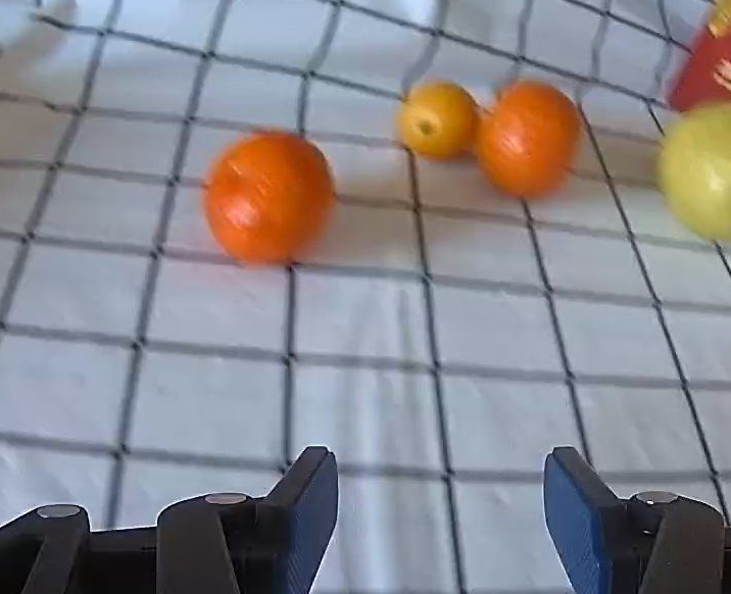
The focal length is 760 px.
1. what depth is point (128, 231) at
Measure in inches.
10 in
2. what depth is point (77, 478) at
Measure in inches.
8 in
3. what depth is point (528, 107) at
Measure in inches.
11 in
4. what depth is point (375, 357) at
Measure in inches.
10 in
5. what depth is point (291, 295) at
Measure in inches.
10 in
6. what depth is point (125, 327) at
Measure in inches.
9 in
